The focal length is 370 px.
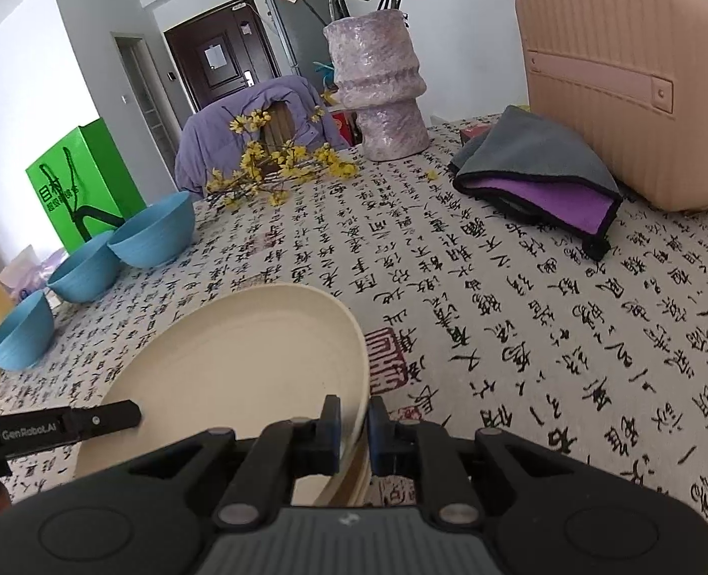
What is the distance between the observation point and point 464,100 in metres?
1.08

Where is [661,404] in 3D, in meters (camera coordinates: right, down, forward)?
(0.175, 0.062, 0.151)

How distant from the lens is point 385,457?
3.45 inches

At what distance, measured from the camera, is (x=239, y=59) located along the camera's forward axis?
3931 millimetres

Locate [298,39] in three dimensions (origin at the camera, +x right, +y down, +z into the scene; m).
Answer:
(-0.432, -2.006, 2.517)

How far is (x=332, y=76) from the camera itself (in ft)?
7.69

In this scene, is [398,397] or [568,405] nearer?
[568,405]

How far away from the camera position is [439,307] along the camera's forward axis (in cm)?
27.1

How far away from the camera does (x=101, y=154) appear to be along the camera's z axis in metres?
0.54

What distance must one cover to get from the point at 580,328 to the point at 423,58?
4.816 ft

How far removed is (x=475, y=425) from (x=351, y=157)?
1.816 ft

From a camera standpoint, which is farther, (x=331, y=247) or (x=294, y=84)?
(x=294, y=84)

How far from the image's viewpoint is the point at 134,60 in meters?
2.88

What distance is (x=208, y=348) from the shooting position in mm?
221

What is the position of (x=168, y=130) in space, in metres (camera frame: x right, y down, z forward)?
(-2.043, -1.792, 3.545)

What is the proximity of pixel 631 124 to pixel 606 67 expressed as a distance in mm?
63

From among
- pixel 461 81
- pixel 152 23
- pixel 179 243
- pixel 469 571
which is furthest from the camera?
pixel 152 23

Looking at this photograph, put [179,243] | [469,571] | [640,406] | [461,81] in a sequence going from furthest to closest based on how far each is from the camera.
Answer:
[461,81], [179,243], [640,406], [469,571]

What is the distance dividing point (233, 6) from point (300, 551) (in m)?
5.18

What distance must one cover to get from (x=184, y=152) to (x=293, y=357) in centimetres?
121.8

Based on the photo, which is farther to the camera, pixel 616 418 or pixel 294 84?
pixel 294 84

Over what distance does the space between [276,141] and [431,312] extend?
41.31 inches

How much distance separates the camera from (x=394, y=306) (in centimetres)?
28.7
